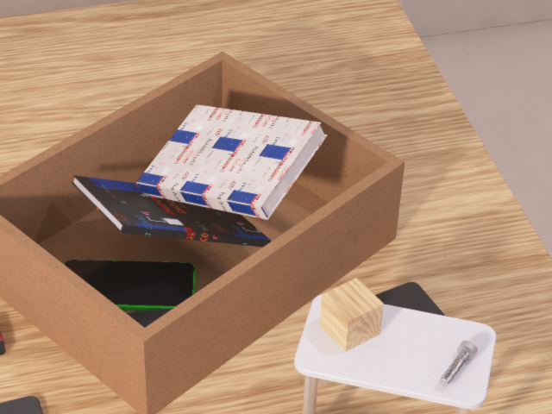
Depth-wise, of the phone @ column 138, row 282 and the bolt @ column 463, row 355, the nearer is the bolt.
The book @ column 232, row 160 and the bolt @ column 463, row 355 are 0.36 m apart.
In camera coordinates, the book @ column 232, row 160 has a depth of 1.55 m.
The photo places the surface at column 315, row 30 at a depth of 1.99 m.
